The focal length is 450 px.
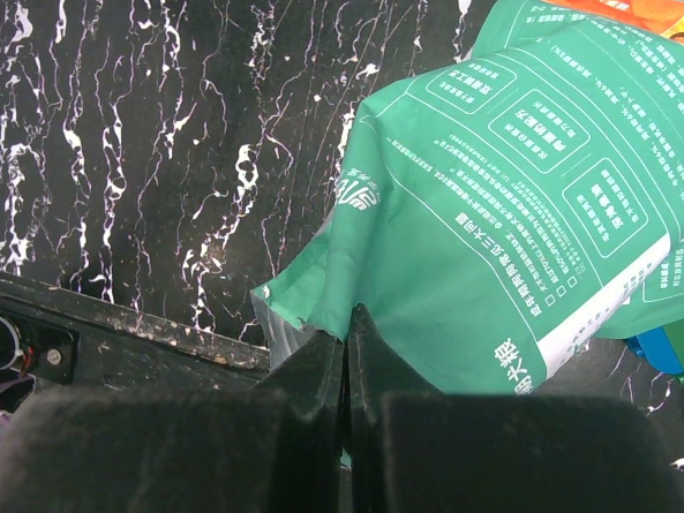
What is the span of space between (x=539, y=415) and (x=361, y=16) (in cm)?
43.8

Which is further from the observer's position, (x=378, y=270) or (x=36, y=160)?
(x=36, y=160)

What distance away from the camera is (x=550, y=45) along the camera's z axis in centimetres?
18.8

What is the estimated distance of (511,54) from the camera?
0.19 metres

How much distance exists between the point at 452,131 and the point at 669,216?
0.323ft

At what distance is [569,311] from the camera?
0.17 m

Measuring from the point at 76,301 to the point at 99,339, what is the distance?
0.05m

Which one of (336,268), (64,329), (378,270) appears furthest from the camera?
(64,329)

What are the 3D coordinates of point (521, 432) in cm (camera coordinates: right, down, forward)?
(1.2, 1.2, 3.1)

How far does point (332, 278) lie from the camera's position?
0.13 meters

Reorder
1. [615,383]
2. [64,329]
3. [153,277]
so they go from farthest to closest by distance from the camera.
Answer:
1. [64,329]
2. [153,277]
3. [615,383]

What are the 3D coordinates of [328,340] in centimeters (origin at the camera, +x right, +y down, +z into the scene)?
(-0.3, 2.0, 10.8)

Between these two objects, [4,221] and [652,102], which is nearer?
[652,102]

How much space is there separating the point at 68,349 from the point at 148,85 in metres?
0.32

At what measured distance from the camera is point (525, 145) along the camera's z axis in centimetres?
17.5

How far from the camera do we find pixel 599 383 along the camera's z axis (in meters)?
0.39

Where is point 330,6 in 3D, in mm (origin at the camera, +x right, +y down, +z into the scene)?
(-11, -230, 412)

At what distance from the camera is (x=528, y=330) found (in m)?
0.17

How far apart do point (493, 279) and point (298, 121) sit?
0.32m

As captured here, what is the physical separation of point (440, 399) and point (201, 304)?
48.3 cm

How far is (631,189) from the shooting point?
179mm

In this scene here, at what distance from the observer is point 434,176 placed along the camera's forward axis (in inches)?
6.81

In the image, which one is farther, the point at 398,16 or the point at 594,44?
the point at 398,16
